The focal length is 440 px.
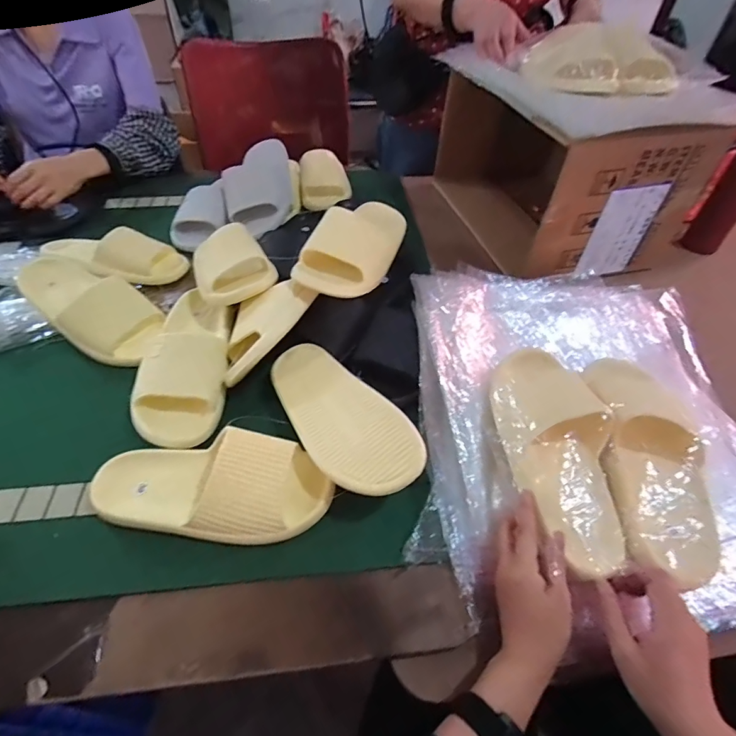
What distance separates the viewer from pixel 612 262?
72.7 cm

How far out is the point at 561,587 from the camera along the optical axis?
385mm

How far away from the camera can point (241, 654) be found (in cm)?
39.2

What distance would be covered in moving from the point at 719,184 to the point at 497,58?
437 mm

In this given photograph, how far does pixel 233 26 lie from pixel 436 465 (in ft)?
7.213

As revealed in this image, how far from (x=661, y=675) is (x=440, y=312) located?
0.393 m

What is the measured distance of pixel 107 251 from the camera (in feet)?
2.231

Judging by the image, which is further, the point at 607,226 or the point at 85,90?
the point at 85,90

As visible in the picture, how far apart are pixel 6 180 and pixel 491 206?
2.831 feet

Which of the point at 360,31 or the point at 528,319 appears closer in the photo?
the point at 528,319

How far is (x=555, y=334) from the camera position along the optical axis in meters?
0.581

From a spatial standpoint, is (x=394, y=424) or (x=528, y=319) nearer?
(x=394, y=424)

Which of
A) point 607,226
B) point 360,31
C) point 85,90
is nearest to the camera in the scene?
point 607,226

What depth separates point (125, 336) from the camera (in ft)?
1.975

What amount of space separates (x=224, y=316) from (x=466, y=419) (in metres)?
0.367

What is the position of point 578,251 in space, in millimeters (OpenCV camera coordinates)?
(335, -186, 697)

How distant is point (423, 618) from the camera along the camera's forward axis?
0.413 metres

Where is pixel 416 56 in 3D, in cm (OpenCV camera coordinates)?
(10.2, -65.0, 91.3)

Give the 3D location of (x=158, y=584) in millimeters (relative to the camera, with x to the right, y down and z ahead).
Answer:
(-203, 210, 425)

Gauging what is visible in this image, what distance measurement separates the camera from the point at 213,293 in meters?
0.594

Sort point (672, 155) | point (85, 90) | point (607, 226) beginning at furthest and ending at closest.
point (85, 90), point (607, 226), point (672, 155)

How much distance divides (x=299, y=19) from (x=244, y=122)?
44.27 inches

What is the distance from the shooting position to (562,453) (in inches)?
17.21
